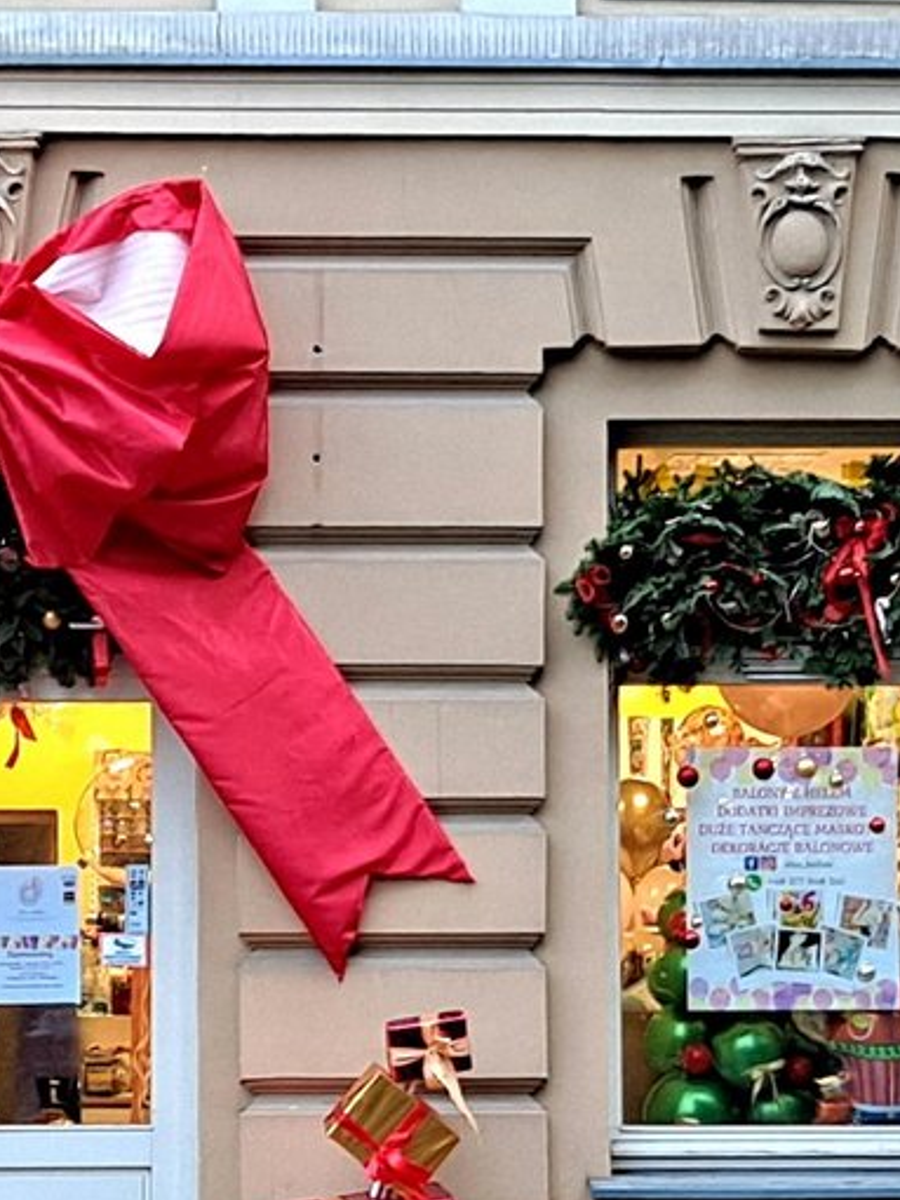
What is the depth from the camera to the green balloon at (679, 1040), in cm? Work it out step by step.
Opposite edges: (643, 1056), (714, 1056)
True span across the view: about 21.5 cm
Span in the image = 714 - 643 = 71 px
Focal length: about 2720 px
Distance = focal length * true span / span in the image = 2720 * 21.5 / 71 = 823.7 cm
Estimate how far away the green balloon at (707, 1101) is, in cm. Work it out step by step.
Opposite edges: (669, 1112), (737, 1112)
True span across the view: about 20.7 cm
Span in the image = 737 - 669 = 68 px
Distance = focal length * true span / span in the image = 2720 * 20.7 / 68 = 828.0 cm
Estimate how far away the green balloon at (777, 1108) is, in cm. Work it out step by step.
Opposite edges: (747, 1112), (815, 1111)
True span across the view: about 20.6 cm
Span in the image = sqrt((815 - 747)^2 + (1112 - 1111)^2) = 68 px
Distance = focal length * true span / span in the image = 2720 * 20.6 / 68 = 824.0 cm
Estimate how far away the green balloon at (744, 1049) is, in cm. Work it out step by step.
Opposite edges: (710, 1042), (788, 1042)
True span across the view: about 23.5 cm
Span in the image = 788 - 710 = 78 px
Distance = focal length * true span / span in the image = 2720 * 23.5 / 78 = 819.5 cm
